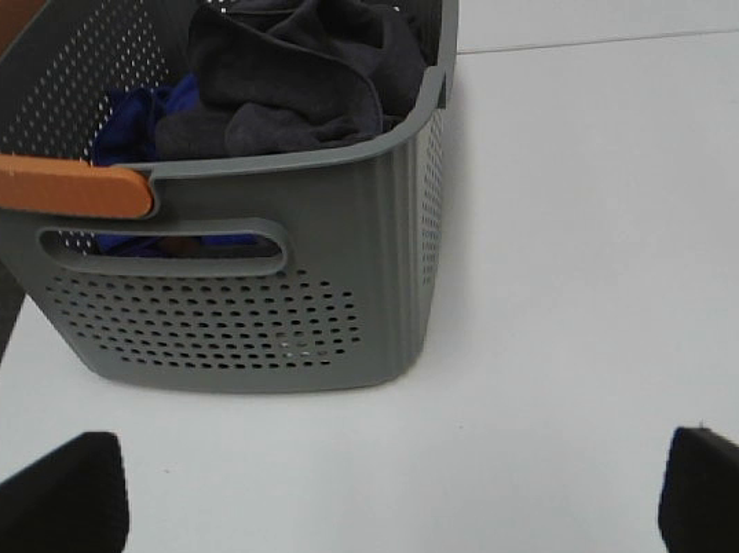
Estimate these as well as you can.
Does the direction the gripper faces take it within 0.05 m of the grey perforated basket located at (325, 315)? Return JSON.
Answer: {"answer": false}
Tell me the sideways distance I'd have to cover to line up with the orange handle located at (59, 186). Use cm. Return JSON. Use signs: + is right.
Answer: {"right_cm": -14.2}
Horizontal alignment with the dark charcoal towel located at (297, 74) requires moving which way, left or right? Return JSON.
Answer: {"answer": "left"}
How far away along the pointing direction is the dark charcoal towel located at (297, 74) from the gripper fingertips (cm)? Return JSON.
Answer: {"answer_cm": 37.5}
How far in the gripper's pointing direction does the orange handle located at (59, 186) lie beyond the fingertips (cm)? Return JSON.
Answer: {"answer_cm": 19.4}
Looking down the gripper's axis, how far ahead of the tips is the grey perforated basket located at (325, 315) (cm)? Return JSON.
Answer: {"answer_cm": 24.4}
